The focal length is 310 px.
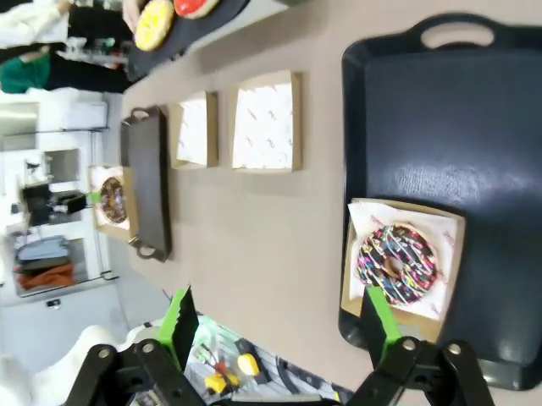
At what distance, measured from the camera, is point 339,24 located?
35.6cm

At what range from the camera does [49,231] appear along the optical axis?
313.4 cm

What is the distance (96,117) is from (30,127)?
3.017 feet

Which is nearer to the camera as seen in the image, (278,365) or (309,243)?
(309,243)

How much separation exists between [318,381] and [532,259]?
55.1 centimetres

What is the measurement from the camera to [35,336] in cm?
286.0

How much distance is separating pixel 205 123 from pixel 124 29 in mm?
1891

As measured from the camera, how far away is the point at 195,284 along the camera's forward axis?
668 millimetres

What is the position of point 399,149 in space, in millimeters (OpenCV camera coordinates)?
(142, -69, 328)

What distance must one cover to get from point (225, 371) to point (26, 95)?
12.894ft

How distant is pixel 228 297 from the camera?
1.933 feet

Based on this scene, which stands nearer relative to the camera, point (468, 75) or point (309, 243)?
point (468, 75)

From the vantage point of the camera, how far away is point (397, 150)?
0.330 metres

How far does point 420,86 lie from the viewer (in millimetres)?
299

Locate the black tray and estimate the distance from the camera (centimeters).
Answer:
[474, 127], 26.6 centimeters

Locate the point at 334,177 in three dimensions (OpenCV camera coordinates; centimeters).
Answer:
(7.7, -4.3, 39.7)

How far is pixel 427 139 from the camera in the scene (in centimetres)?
30.3

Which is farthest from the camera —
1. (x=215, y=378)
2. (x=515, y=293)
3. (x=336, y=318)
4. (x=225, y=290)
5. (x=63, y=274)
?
(x=63, y=274)
